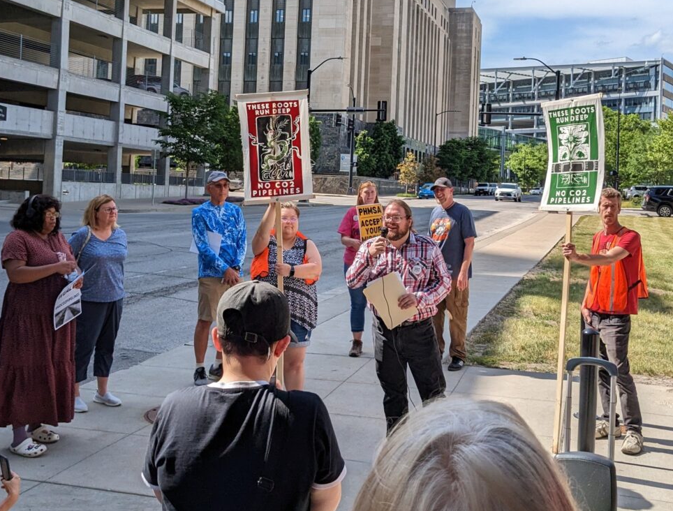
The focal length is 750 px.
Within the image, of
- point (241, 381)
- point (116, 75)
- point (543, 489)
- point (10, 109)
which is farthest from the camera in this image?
point (116, 75)

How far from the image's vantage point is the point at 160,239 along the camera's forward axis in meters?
22.3

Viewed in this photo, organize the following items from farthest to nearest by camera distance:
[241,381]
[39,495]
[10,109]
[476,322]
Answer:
[10,109] → [476,322] → [39,495] → [241,381]

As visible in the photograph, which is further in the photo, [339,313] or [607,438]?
[339,313]

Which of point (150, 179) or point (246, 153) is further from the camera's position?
point (150, 179)

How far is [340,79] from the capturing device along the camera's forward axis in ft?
251

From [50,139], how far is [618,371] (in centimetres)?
3912

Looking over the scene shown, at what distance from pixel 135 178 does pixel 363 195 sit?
43114 mm

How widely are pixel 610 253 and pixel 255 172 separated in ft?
9.31

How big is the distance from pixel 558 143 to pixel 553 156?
11 centimetres

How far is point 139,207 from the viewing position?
38457 millimetres

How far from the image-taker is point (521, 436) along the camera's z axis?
4.18 ft

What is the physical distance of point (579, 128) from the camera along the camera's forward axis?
574 cm

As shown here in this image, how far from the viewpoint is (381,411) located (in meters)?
6.83

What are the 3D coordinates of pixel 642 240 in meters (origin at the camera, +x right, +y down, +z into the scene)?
(11.30, -0.55, 27.74)

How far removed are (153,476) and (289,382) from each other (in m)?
3.35

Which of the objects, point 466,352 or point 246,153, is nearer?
point 246,153

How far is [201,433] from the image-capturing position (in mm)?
2487

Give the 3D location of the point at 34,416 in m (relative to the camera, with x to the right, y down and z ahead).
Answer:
(-2.16, 1.15, 5.41)

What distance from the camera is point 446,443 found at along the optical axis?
49.7 inches

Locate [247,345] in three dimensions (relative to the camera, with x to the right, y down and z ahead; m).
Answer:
(-0.32, 0.32, 2.67)

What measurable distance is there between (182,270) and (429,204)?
4020 cm

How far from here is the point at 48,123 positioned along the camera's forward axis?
3984 cm
